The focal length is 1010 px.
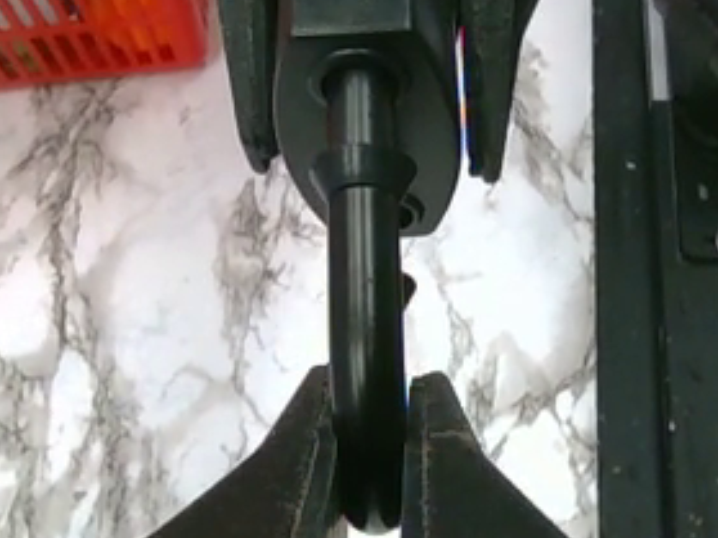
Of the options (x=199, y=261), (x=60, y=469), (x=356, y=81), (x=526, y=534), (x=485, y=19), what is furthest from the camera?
(x=199, y=261)

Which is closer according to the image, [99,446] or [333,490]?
[333,490]

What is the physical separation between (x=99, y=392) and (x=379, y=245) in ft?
1.568

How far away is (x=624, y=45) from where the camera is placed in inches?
24.97

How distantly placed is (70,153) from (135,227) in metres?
0.073

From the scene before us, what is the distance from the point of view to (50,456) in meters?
0.561

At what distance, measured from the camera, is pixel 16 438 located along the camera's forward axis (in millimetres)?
568

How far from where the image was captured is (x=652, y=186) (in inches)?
23.17

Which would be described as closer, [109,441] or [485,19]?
[485,19]

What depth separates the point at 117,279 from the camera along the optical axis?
0.604 meters

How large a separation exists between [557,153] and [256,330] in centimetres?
20.9

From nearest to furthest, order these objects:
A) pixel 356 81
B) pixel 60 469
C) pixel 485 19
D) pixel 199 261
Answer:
pixel 356 81 → pixel 485 19 → pixel 60 469 → pixel 199 261

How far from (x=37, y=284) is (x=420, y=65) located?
1.712 feet

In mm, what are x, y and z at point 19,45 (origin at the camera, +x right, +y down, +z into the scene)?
(-206, -137, 627)

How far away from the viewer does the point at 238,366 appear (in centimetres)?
57.0

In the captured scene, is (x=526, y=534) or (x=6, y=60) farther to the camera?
(x=6, y=60)

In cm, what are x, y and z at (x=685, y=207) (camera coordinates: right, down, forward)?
(19.0, -3.6, 57.3)

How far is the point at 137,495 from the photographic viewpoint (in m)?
0.545

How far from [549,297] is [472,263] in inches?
1.91

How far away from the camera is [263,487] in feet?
0.324

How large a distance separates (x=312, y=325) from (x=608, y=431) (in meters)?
0.174

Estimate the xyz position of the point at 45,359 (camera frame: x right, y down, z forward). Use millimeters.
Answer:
(-178, 51, 587)

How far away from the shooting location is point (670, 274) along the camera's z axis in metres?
0.562
